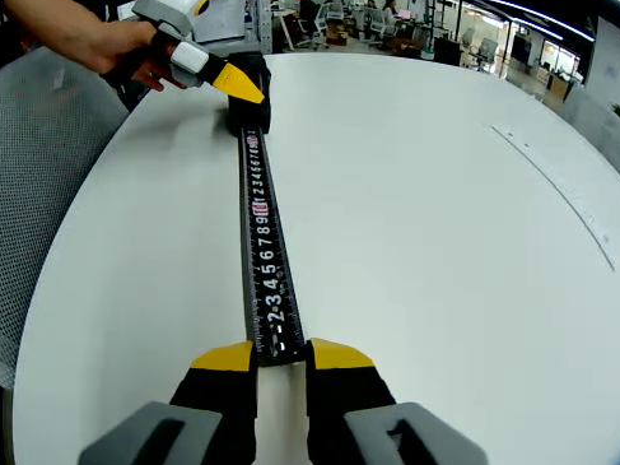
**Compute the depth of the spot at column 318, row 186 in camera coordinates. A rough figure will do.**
The spot at column 318, row 186 appears at a camera distance of 0.22 m.

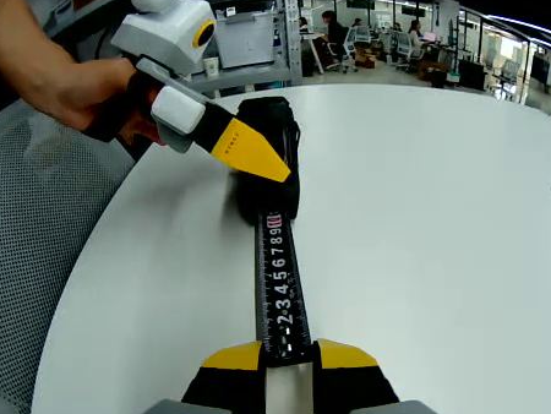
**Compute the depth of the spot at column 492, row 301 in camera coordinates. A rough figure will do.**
The spot at column 492, row 301 appears at a camera distance of 0.12 m.

